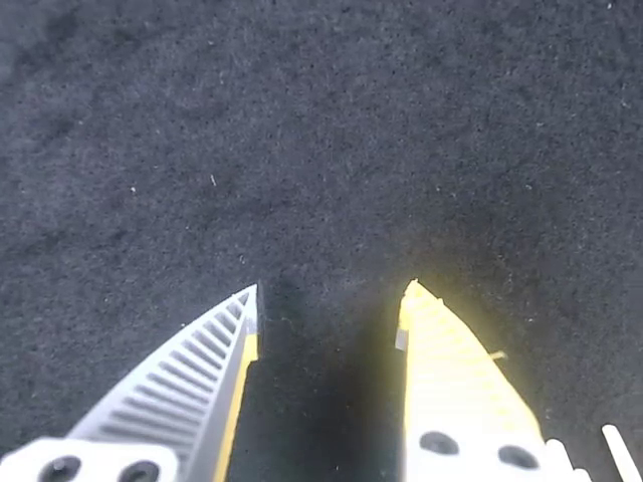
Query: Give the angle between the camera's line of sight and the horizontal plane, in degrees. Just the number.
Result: 78
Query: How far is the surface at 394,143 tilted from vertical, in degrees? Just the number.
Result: 90
